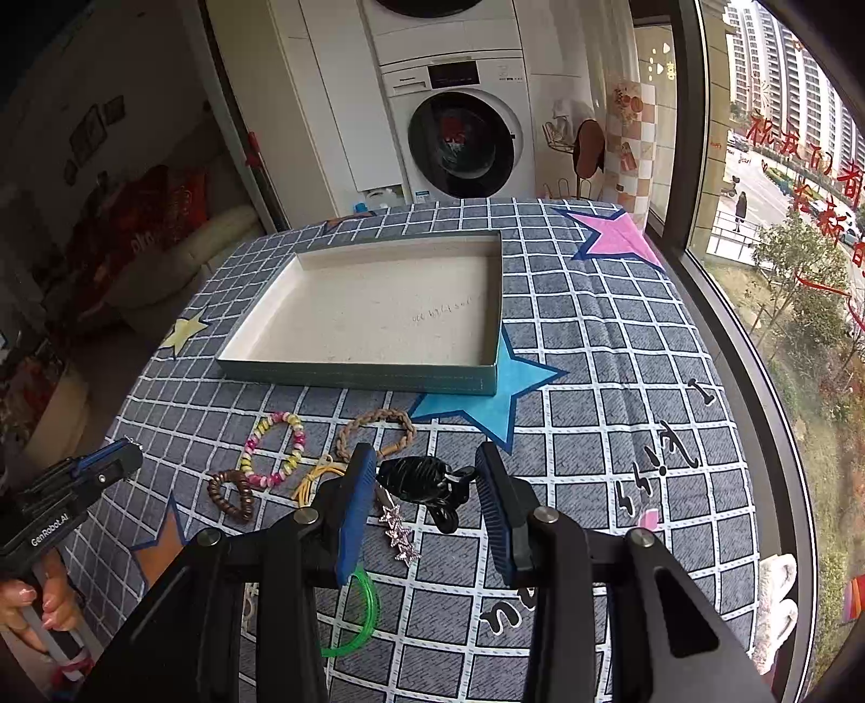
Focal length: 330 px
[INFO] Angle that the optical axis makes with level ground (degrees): 46 deg
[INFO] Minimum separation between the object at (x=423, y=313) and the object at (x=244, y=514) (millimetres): 97 mm
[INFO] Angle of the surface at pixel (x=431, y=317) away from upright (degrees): 90 deg
